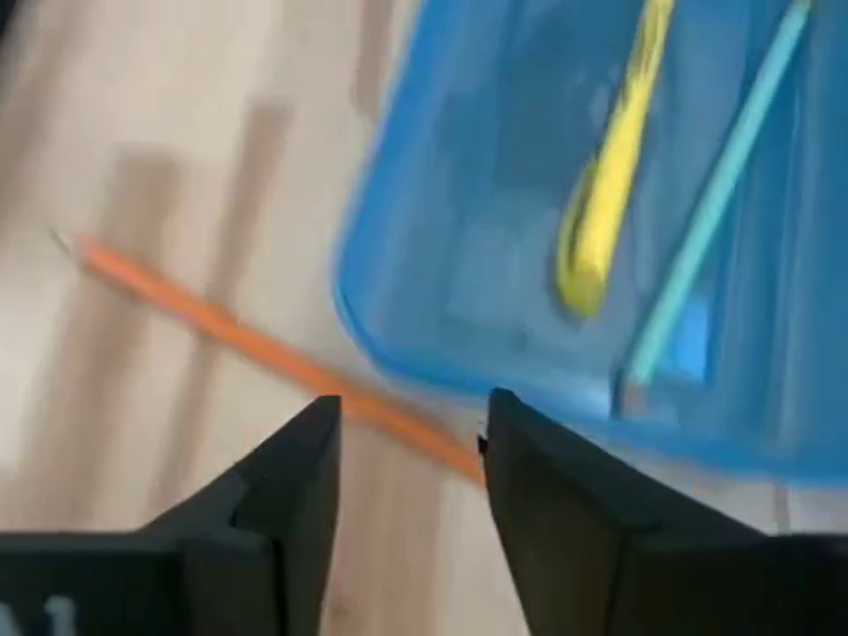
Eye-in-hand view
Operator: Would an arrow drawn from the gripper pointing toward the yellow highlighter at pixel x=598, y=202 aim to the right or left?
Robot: right
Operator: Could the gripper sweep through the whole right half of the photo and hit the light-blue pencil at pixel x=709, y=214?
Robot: yes
